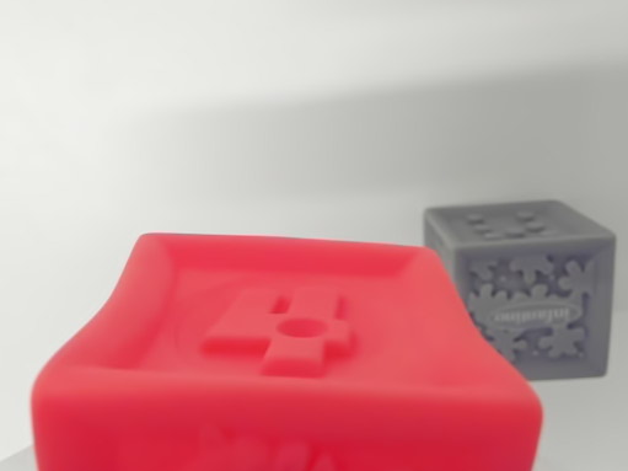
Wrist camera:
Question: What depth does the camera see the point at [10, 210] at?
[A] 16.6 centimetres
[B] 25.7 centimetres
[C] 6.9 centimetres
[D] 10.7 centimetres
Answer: B

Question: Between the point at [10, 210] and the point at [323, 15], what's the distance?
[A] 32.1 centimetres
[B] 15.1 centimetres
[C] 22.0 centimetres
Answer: B

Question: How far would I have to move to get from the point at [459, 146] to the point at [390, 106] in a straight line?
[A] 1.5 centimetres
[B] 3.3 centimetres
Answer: B

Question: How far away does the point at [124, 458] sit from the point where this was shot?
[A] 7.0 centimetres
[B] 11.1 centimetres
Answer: A

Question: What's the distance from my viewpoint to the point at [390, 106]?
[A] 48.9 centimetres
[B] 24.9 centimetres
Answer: B

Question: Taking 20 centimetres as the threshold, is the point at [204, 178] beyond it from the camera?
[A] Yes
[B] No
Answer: A

